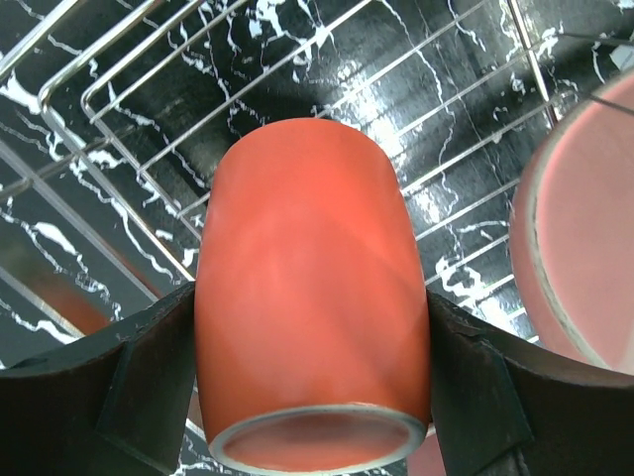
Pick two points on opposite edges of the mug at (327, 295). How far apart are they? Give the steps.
Physical size: about 6.9 cm
Endpoints: (194, 301), (425, 291)
Size in the image = sqrt((425 - 194)^2 + (301 - 291)^2) = 231 px
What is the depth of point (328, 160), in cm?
12.5
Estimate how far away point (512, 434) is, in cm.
7.7
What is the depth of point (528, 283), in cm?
16.3
